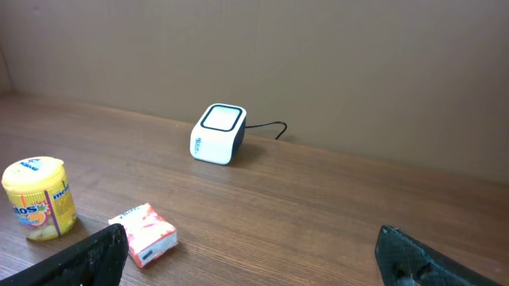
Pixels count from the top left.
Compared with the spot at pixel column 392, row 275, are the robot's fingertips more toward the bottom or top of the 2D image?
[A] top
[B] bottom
[A]
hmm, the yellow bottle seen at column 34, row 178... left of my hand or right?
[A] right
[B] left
[B]
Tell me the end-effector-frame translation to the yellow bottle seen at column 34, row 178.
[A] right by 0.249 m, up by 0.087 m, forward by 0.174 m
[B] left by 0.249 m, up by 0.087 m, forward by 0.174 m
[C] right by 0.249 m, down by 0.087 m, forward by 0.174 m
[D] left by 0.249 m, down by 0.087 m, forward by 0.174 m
[D]
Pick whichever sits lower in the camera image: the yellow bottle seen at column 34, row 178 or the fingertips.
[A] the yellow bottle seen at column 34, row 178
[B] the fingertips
[B]
